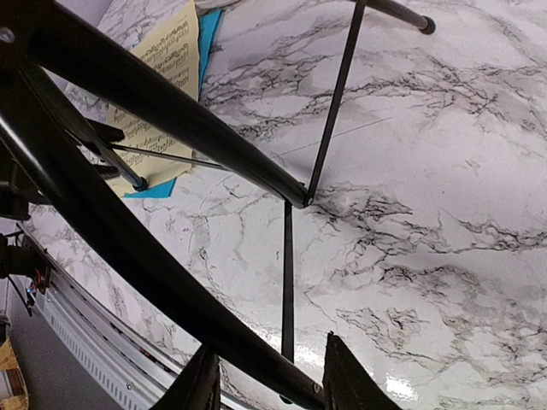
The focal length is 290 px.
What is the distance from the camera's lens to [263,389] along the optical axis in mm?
236

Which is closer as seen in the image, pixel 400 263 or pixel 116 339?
pixel 400 263

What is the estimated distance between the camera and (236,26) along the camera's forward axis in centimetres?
35.7

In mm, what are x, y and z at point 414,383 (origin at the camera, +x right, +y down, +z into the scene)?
(118, 144, 183)

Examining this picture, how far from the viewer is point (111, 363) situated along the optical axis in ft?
1.088

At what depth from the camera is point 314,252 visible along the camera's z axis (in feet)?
0.806

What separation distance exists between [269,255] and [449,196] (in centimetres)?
16.3

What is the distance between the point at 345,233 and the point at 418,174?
0.079 meters

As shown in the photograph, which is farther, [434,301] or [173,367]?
[173,367]

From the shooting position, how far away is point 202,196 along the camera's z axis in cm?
31.2

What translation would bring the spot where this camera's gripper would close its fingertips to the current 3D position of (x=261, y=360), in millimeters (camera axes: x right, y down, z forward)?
(-3, -5, -15)

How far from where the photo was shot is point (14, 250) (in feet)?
1.456

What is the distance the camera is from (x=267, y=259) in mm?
263

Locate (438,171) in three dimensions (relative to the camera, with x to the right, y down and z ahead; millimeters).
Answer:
(140, -26, 213)

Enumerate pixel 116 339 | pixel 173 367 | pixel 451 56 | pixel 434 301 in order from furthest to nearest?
1. pixel 116 339
2. pixel 173 367
3. pixel 451 56
4. pixel 434 301

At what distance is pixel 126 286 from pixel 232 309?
0.543 ft

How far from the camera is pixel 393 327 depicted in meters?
0.203

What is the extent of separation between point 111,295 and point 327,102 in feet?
1.182

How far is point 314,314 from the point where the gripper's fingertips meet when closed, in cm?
15.2

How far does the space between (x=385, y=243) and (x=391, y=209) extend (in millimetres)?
28

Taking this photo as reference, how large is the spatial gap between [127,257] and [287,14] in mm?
366

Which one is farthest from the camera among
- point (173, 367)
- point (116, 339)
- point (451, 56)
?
point (116, 339)

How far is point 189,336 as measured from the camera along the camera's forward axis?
11.16 inches

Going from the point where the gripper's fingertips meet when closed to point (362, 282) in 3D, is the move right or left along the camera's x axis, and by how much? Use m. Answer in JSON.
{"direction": "right", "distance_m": 0.076}

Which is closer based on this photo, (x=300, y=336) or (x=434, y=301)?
(x=434, y=301)

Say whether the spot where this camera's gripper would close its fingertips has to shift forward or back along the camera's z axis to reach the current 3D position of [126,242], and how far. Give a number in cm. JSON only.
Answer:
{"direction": "back", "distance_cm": 3.4}

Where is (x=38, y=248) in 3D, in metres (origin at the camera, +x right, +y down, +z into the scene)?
(-0.483, 0.098, 0.492)
